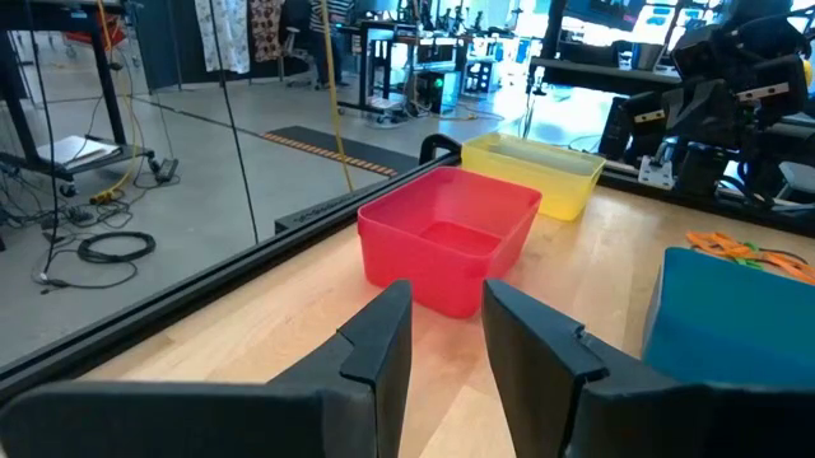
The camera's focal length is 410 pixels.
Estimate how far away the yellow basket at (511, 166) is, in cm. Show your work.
True size ≈ 17.7 cm
Edge pixels: (463, 160), (592, 190)
Size in the image = sqrt((592 - 463)^2 + (190 - 160)^2) = 132 px
Distance from the camera = focal length * true size / size in the image = 410 * 17.7 / 132 = 55.0 cm
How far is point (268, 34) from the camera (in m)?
4.56
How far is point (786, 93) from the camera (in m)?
0.44
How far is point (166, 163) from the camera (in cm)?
287.6
